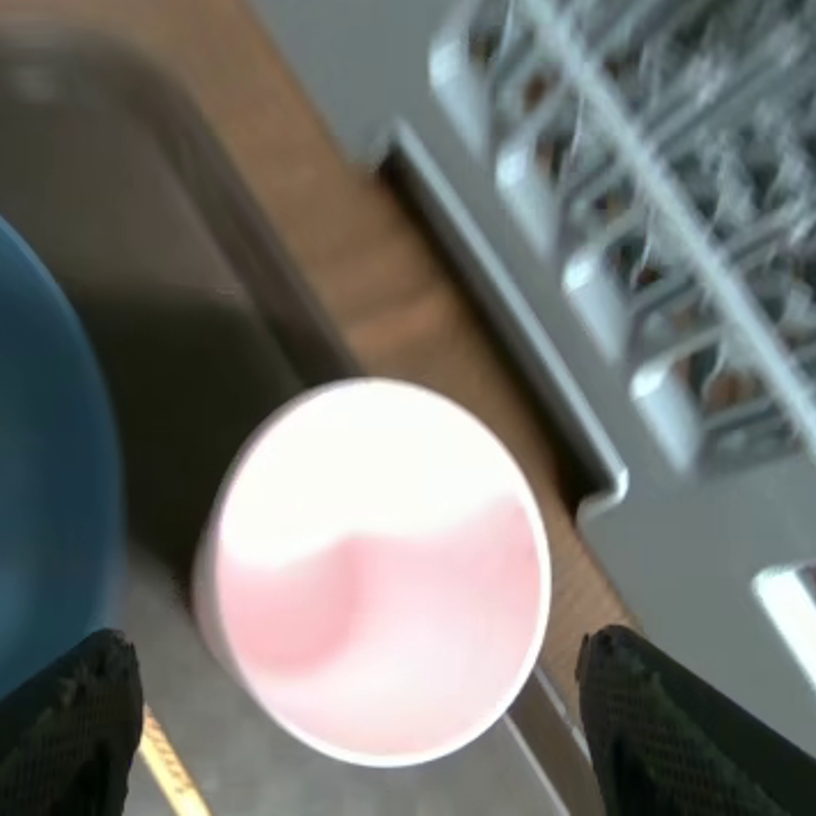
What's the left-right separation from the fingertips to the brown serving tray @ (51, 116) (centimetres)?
10.2 centimetres left.
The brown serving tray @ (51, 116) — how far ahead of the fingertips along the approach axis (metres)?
About 0.195 metres.
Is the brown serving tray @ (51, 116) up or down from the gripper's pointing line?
Up.
